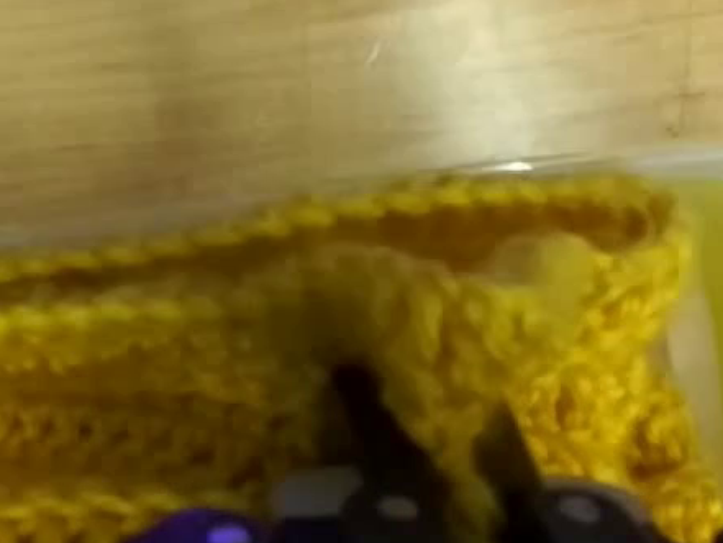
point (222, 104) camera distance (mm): 257
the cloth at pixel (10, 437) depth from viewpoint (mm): 174
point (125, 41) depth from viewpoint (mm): 253
